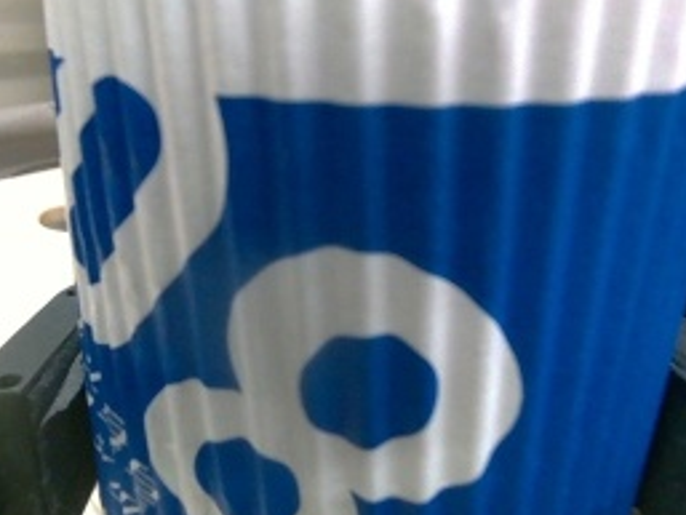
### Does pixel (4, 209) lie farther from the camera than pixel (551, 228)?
yes

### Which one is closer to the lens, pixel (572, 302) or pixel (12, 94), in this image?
pixel (572, 302)

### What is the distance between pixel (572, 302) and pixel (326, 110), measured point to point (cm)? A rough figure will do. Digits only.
3

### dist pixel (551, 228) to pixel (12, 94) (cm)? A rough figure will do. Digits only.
192

